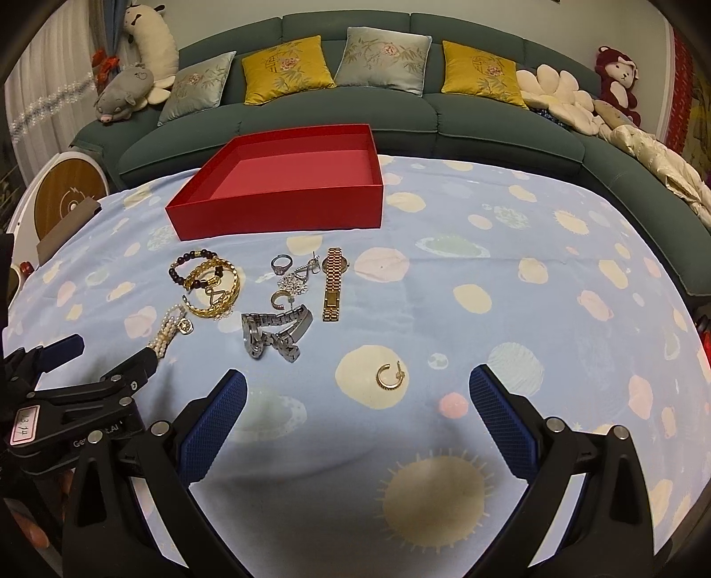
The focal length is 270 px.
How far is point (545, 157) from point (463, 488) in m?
1.125

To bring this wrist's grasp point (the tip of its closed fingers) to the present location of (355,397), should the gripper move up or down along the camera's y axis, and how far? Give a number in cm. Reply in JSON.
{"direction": "down", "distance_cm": 3.2}

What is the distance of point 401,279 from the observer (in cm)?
22.7

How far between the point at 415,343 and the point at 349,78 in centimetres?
129.0

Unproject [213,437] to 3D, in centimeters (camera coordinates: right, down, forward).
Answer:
(-4.9, 5.1, 7.4)

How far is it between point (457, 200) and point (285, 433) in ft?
1.026

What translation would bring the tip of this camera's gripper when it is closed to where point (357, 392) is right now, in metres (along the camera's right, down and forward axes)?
(0.000, 0.029, 0.034)

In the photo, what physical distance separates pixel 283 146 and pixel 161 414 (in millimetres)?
433

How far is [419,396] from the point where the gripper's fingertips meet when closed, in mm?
59

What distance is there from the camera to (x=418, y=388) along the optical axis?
0.537ft

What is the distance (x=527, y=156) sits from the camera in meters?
0.791

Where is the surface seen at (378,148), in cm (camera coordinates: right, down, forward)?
(7.8, -48.4, 85.9)

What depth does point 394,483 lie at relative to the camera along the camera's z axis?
0.407 ft

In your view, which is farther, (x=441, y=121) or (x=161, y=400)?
(x=441, y=121)

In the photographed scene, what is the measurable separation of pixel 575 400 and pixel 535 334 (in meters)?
0.066

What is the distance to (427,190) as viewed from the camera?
1.087ft

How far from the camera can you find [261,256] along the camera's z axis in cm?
25.1

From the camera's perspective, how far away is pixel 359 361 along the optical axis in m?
0.179

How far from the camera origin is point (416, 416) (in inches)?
5.96

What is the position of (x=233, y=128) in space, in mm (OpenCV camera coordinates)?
(-448, -588, 808)

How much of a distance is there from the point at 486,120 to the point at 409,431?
102.1cm

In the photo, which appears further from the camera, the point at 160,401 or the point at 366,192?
the point at 366,192

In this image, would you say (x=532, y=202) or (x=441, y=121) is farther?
(x=441, y=121)

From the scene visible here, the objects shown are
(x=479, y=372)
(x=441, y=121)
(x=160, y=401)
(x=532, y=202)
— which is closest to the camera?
(x=479, y=372)

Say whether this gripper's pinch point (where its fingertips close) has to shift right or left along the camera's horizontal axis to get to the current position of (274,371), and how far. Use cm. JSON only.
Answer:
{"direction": "left", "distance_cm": 5.6}

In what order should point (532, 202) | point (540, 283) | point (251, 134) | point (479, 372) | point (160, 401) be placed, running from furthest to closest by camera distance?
point (251, 134) → point (532, 202) → point (540, 283) → point (160, 401) → point (479, 372)

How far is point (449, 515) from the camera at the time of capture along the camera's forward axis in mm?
107
